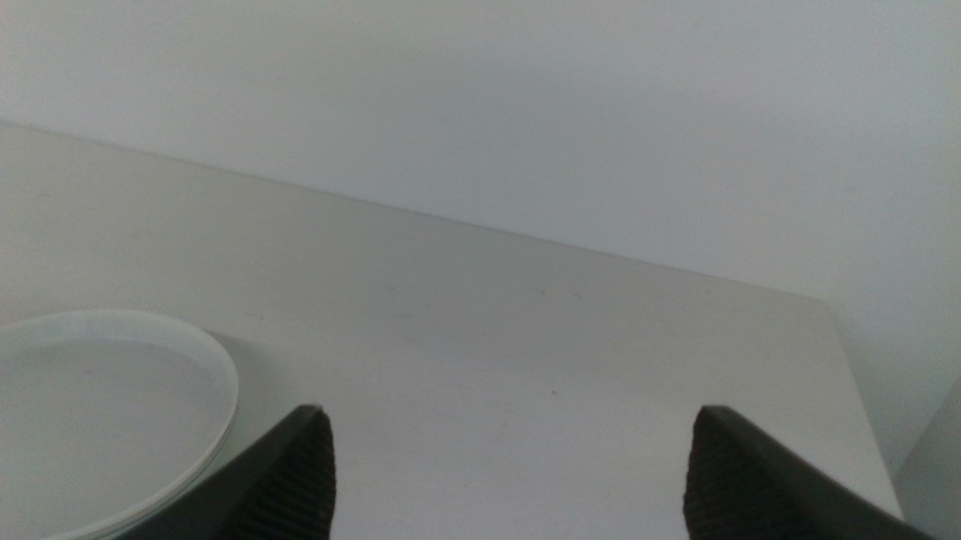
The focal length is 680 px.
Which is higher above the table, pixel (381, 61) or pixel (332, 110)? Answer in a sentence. The one that's higher is pixel (381, 61).
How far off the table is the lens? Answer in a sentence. The lens's height over the table is 13.0 in.
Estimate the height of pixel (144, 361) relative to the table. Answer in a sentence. Pixel (144, 361) is 0.0 in above the table.
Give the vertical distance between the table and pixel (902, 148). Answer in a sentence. Measured up from the table, pixel (902, 148) is at 6.0 in.
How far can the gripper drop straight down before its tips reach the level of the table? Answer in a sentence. To bring its tips level with the table, the hand must descend 9.4 in.
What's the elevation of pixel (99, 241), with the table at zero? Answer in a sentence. Pixel (99, 241) is 0.0 in above the table.
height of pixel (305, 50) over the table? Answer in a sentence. Measured up from the table, pixel (305, 50) is at 4.9 in.
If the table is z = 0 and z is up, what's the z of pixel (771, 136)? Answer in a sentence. Pixel (771, 136) is 5.4 in above the table.
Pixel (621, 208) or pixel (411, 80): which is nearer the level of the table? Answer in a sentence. Of pixel (621, 208) and pixel (411, 80), pixel (621, 208) is lower.
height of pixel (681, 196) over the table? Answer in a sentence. Pixel (681, 196) is 2.6 in above the table.
